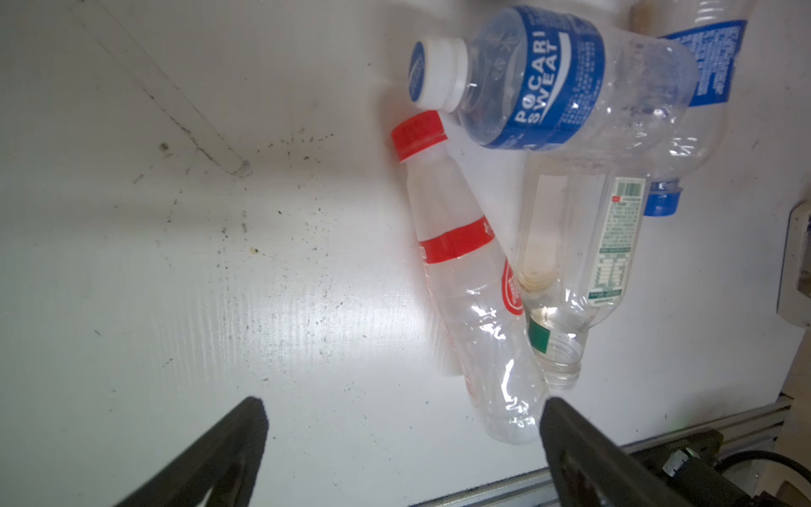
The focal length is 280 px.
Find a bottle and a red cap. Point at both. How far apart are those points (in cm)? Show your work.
Bottle: at (469, 271), depth ~ 15.8 cm
Red cap: at (420, 132), depth ~ 15.0 cm
Offset across the image ~ 7.5 cm
Depth offset = 15.8 - 15.0 = 0.8 cm
Distance = sqrt(offset across the image**2 + depth offset**2) = sqrt(7.5**2 + 0.8**2) = 7.5 cm
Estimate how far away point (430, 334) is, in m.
0.215
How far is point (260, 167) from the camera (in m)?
0.155
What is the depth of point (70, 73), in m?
0.125
